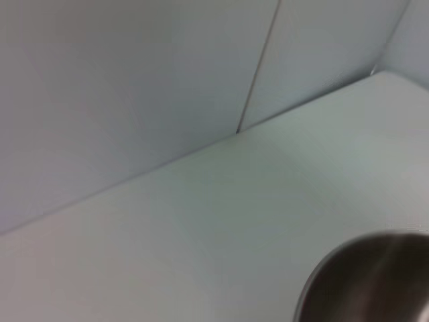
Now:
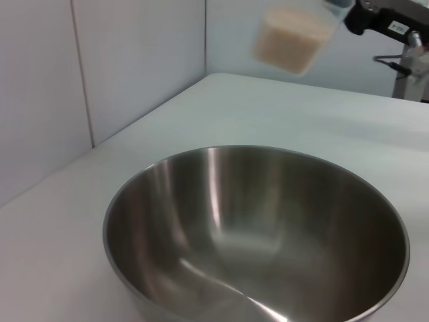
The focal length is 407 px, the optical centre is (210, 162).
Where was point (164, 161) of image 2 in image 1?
[367, 237]
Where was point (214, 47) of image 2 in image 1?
[400, 42]
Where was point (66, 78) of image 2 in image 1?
[245, 50]
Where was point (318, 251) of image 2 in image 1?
out of view
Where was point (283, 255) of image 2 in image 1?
out of view
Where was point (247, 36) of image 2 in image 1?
out of view
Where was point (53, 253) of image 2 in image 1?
[174, 278]
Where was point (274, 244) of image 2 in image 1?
out of view
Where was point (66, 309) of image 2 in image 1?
out of view
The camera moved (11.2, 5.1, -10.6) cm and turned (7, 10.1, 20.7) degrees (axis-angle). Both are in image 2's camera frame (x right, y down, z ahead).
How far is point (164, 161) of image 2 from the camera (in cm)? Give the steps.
In image 1: (367, 237)
Lens distortion: small
With the camera's turn undone = (367, 237) rotated by (-7, -10.1, -20.7) degrees = (317, 237)
Disparity in x = 317 - 164 = 153 px
Pixels from centre = 317 - 210 = 107 px
Depth = (focal length * move right - pixels from centre * move ahead) / disparity = (407 * 11.2 - 107 * (-10.6)) / 153 = (4558.4 - (-1134.2)) / 153 = 5692.6 / 153 = 37.2 cm
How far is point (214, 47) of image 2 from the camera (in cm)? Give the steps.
In image 1: (400, 42)
Lens distortion: small
With the camera's turn undone = (400, 42) rotated by (-7, -10.1, -20.7) degrees = (275, 57)
Disparity in x = 275 - 214 = 61 px
Pixels from centre = 275 - 210 = 65 px
Depth = (focal length * move right - pixels from centre * move ahead) / disparity = (407 * 11.2 - 65 * (-10.6)) / 61 = (4558.4 - (-689)) / 61 = 5247.4 / 61 = 86.0 cm
